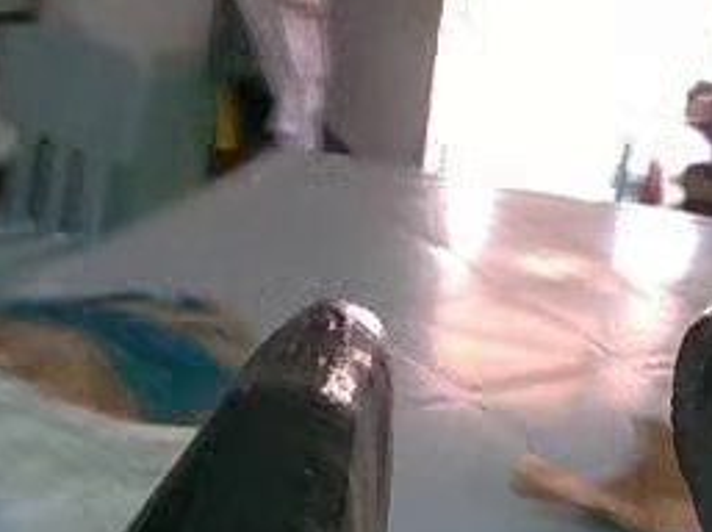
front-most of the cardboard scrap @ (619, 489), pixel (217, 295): cardboard scrap @ (619, 489)
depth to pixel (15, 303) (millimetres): 461
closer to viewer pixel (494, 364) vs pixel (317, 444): pixel (317, 444)
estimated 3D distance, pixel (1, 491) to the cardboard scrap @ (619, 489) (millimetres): 212
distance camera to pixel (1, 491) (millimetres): 308
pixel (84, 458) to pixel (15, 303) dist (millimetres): 161
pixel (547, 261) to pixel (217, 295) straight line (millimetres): 233
